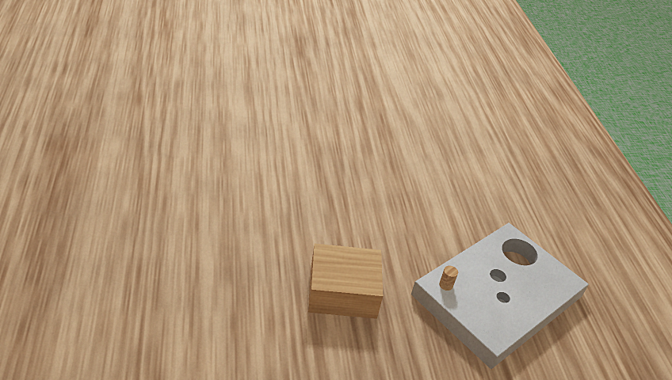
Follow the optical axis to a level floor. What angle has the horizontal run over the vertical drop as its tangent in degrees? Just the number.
48
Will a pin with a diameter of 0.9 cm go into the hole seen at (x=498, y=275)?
yes
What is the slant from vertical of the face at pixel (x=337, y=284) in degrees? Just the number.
90
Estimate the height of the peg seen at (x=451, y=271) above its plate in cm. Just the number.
1.8
